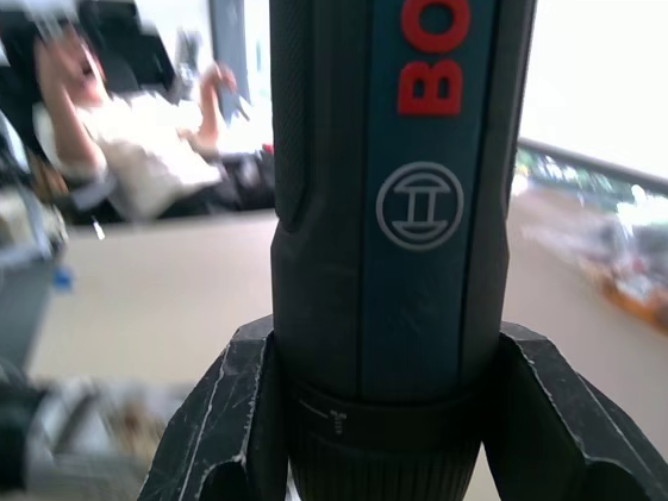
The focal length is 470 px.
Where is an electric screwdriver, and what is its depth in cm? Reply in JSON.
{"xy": [398, 87], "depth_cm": 5.7}
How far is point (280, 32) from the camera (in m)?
0.06
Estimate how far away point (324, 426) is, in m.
0.07
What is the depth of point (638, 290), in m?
0.48
